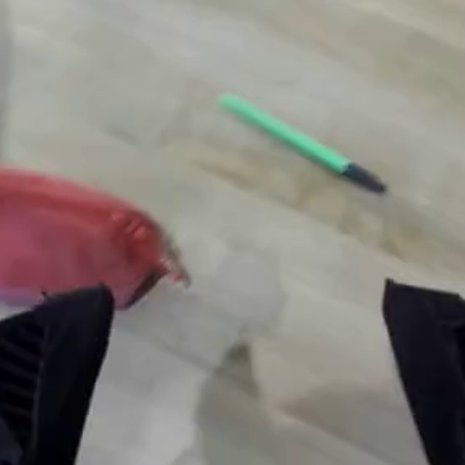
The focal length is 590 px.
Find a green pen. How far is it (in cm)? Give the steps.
Pixel: (311, 149)
Endpoints: (222, 96), (384, 190)
Size in the image = sqrt((384 - 222)^2 + (190 - 96)^2) = 187 px
True size ≈ 14.6 cm
Distance = focal length * true size / size in the image = 590 * 14.6 / 187 = 46.1 cm
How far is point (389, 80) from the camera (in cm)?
46.9
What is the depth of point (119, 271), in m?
0.391
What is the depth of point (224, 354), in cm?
42.6
